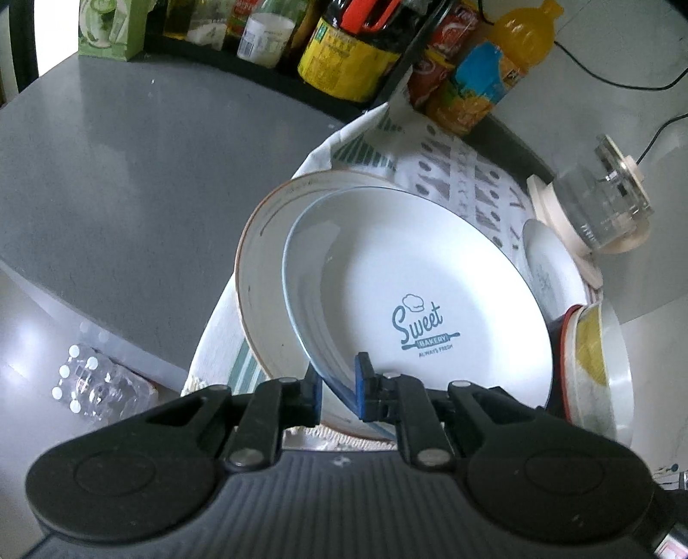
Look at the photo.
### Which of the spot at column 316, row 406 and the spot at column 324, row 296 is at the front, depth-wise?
The spot at column 316, row 406

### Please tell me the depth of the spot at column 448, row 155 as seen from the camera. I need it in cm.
40.5cm

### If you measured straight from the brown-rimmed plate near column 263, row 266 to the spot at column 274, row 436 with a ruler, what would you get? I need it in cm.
12.4cm

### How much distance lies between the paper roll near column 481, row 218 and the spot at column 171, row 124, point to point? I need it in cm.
There isn't a paper roll in this view.

